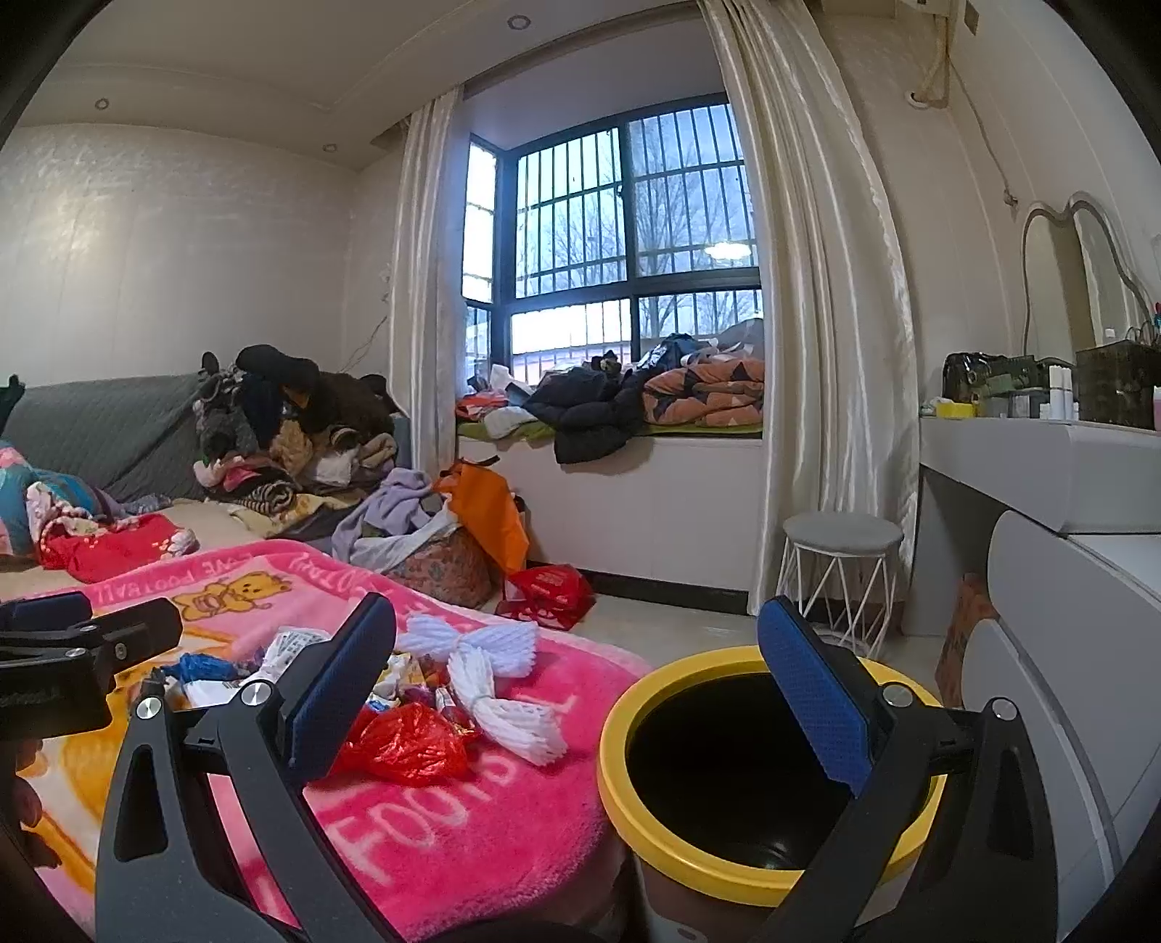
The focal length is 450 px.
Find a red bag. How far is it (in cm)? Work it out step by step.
Position in the image: (554, 597)
Edge pixels: (504, 582), (591, 605)
Size in the image = √((591 - 504)² + (605 - 582)²) = 90 px
True size ≈ 33.4 cm
Distance from the camera = focal length × true size / size in the image = 450 × 33.4 / 90 = 167.0 cm
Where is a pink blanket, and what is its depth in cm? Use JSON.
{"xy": [490, 843], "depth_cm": 19.5}
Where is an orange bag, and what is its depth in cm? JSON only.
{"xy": [481, 502], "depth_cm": 162.0}
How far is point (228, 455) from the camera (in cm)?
133.9
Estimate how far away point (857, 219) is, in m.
1.003
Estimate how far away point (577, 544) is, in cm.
178.9
